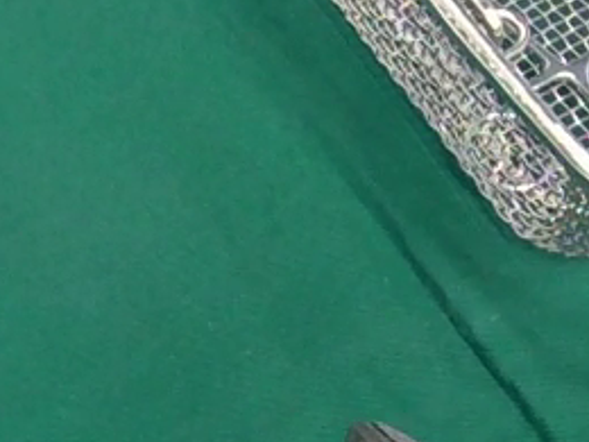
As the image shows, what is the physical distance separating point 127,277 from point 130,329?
0.063 ft

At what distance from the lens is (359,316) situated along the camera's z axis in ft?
1.129

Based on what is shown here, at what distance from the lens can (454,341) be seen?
34.4cm

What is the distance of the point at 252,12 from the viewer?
0.387 meters

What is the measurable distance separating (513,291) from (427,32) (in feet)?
0.296

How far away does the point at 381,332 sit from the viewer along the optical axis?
1.125 feet

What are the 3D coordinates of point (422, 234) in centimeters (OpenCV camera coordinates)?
(4.1, 0.5, 35.7)

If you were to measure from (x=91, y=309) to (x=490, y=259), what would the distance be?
136mm

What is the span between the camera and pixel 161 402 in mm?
326

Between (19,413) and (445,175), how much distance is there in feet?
0.558

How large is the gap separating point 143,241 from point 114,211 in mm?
16

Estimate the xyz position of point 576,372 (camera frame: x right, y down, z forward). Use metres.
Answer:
(0.088, 0.050, 0.342)

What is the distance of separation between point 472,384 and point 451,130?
8.5cm

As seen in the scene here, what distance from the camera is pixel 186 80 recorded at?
1.227 feet

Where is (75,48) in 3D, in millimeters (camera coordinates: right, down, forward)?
(-84, -66, 376)

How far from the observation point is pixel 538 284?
35.3cm

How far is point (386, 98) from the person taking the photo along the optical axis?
1.235 ft

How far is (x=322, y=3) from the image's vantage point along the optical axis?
39.0 cm
